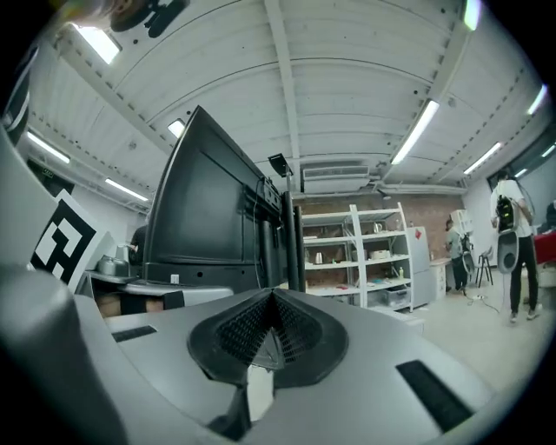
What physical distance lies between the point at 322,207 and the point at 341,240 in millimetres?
1074

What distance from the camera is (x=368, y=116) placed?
4.305 ft

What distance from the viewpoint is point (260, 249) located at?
579mm

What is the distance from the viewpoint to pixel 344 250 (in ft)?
8.189

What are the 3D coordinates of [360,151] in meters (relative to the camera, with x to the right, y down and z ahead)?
(1.530, -1.323, 1.971)

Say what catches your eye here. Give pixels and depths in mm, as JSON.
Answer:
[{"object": "screen", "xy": [204, 209], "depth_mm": 348}]

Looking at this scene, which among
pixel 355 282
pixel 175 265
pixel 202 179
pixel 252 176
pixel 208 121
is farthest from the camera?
pixel 355 282

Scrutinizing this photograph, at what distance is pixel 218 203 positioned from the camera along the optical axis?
40.3 centimetres

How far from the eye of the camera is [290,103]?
117.7 cm

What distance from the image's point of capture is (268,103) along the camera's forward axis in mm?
1290

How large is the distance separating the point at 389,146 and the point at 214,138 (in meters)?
2.822

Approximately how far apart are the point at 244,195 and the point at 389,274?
3.155m

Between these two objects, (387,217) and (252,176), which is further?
(387,217)

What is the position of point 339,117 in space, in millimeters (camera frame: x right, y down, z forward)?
(864, -1473, 1421)

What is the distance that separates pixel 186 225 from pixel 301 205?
279.3cm

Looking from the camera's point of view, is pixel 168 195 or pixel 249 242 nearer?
pixel 168 195

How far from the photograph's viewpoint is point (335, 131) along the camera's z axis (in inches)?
65.11

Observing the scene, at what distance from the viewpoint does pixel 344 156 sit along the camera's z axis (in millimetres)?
2108
